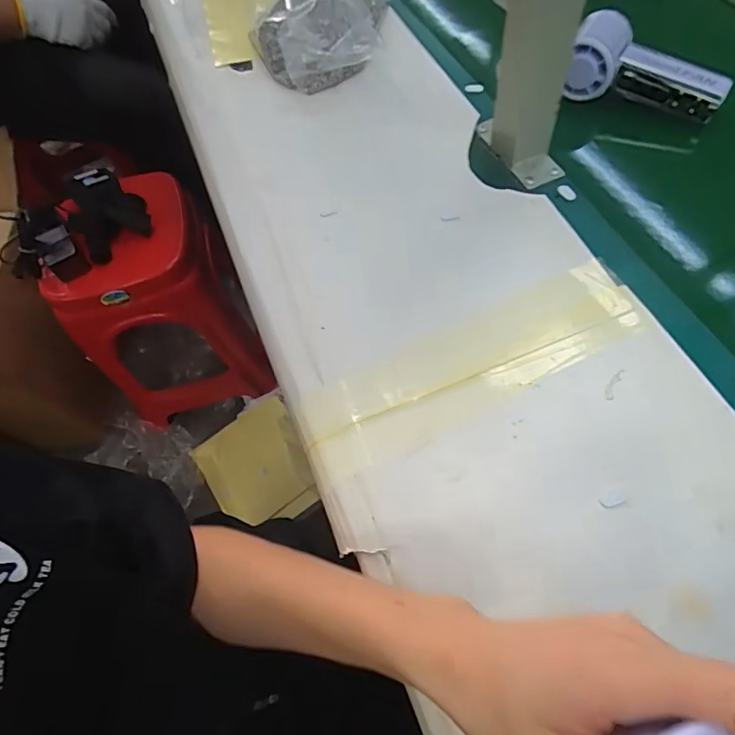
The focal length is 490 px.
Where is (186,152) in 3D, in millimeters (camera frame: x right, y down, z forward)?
(-372, -440, 1006)

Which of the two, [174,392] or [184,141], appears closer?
[184,141]

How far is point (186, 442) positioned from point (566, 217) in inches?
39.94

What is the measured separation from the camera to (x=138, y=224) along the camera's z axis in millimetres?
872

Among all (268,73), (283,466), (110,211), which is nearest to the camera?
(268,73)

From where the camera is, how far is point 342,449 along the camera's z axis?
0.343 meters

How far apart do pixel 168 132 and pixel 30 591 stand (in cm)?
98.6

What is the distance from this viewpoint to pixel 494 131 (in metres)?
0.477

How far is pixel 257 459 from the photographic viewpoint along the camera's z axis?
1133 millimetres

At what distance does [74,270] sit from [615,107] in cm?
84.6

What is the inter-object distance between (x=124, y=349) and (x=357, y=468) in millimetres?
1098

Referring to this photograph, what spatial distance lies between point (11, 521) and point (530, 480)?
298mm

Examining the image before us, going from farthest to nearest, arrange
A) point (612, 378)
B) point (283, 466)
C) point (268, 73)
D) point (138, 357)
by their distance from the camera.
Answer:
point (138, 357) → point (283, 466) → point (268, 73) → point (612, 378)

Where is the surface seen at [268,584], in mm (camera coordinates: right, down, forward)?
(-58, 128, 289)

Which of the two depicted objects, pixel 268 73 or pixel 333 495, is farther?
pixel 268 73

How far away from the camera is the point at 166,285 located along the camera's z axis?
87.8 cm

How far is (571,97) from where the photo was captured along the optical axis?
1.624ft

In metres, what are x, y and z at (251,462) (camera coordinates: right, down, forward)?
(-0.269, 0.221, 1.137)

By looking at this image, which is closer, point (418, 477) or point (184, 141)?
point (418, 477)

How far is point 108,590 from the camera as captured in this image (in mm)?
278

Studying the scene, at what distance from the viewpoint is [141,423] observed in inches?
47.34

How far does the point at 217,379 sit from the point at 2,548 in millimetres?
949

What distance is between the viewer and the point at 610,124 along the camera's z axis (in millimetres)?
505
